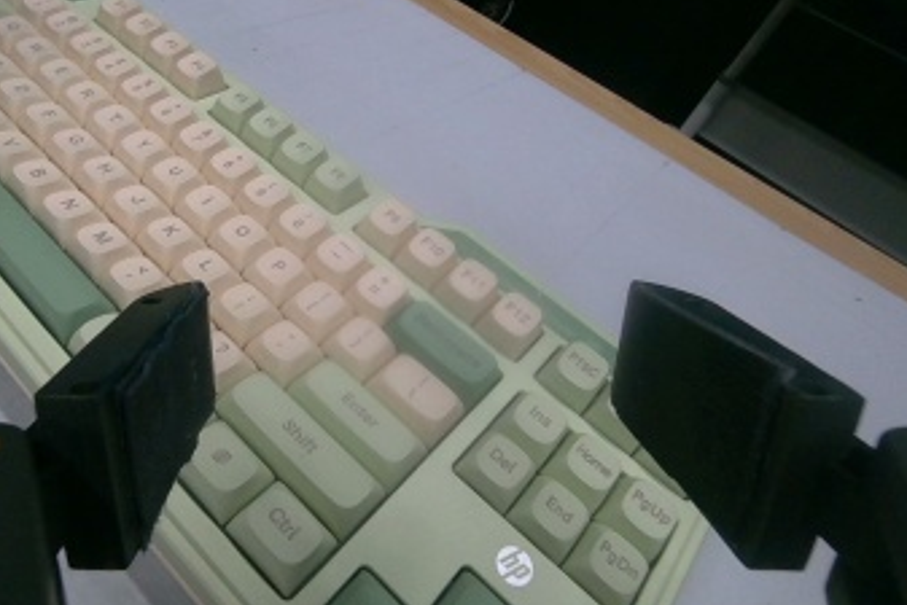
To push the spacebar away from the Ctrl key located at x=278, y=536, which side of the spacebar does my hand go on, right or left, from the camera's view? Right
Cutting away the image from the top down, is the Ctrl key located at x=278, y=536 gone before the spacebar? No
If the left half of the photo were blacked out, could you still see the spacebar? No
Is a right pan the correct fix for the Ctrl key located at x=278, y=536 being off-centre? No
